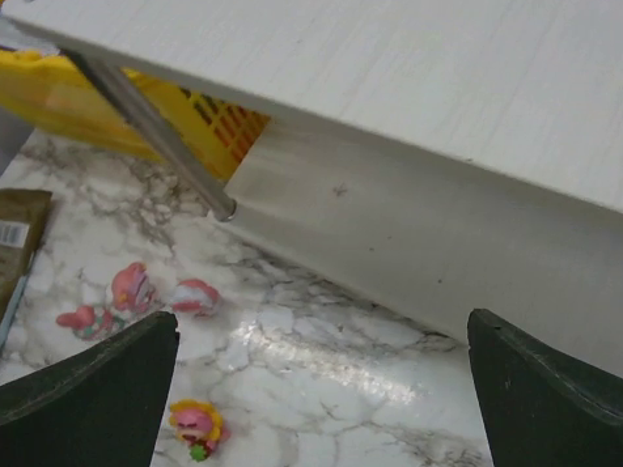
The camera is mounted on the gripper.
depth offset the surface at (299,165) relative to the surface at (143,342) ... 45.2 centimeters
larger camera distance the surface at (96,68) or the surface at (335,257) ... the surface at (335,257)
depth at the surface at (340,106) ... 22.5 centimeters
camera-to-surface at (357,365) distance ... 52.4 centimeters
